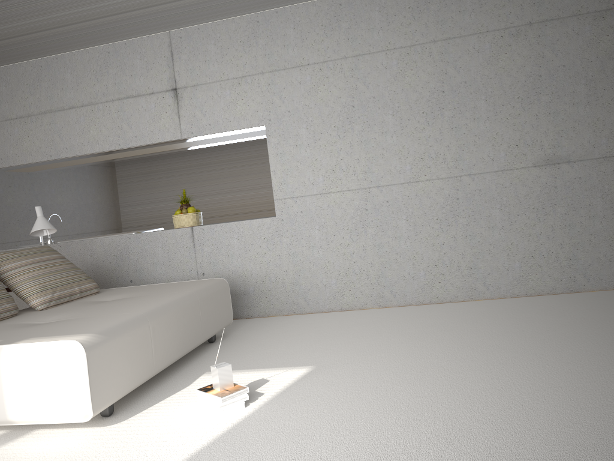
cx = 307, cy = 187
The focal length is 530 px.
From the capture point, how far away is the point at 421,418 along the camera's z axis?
256 centimetres

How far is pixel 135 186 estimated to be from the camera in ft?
33.9

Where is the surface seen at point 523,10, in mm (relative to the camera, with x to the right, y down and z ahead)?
(2021, -1654, 4942)

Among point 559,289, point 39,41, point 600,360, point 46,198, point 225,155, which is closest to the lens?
point 600,360

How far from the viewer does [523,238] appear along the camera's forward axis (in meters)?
4.93

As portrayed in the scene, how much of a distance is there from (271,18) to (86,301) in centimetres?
325

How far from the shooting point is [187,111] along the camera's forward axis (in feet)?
18.6

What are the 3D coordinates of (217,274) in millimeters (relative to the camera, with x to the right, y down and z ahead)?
(-940, 913, 5595)

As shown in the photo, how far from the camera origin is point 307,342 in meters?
4.24

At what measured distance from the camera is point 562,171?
486 centimetres

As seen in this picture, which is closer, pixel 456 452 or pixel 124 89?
pixel 456 452

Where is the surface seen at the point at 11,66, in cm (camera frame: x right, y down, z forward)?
(-344, -141, 617)

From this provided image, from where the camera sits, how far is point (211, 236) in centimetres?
561

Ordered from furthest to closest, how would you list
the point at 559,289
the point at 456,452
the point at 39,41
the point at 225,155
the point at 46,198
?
the point at 225,155, the point at 46,198, the point at 39,41, the point at 559,289, the point at 456,452

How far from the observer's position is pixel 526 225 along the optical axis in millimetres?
4926

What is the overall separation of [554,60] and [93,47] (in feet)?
15.8

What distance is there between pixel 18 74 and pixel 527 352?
599cm

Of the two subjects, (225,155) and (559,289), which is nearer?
(559,289)

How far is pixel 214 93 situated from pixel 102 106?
52.3 inches

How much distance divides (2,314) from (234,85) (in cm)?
300

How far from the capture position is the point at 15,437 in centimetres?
296

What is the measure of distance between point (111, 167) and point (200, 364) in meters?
7.20
